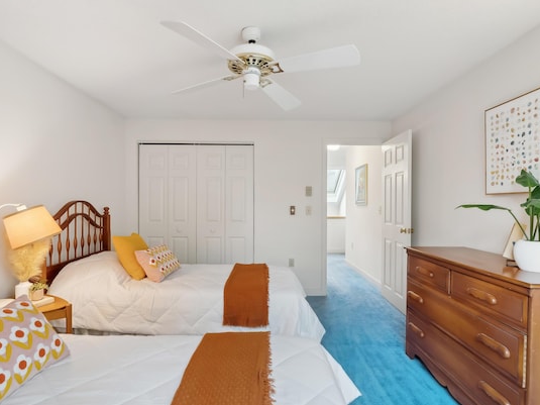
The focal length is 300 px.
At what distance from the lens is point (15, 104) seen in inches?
87.7

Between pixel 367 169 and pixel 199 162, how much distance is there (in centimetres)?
280

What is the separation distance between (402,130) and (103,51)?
329cm

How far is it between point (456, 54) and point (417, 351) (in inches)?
90.3

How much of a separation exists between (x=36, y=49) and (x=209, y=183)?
7.40 feet

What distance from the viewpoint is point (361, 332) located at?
2.91m

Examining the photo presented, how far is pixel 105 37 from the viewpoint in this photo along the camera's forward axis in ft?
6.63

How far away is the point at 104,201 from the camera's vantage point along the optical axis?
137 inches

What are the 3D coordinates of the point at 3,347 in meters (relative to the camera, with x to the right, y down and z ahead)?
(-1.03, 0.56, 1.14)

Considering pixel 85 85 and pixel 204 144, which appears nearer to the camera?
pixel 85 85

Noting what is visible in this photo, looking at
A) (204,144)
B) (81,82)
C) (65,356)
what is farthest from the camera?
(204,144)

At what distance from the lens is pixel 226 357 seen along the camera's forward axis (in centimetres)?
131

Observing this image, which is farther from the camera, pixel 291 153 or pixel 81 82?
pixel 291 153

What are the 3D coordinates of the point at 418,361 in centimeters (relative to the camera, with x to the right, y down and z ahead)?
(119, 128, 238)

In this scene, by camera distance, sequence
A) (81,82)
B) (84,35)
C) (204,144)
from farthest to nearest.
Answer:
(204,144)
(81,82)
(84,35)

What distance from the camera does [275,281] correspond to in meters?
2.60

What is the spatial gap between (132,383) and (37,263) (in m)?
1.49

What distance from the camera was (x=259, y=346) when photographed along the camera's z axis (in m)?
1.41

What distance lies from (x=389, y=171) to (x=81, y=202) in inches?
137

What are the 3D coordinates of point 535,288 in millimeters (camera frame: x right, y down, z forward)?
(1225, 396, 1376)

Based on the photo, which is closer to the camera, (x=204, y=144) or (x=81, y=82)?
(x=81, y=82)

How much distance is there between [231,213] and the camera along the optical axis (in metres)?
4.08

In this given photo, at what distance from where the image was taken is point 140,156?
4.05m
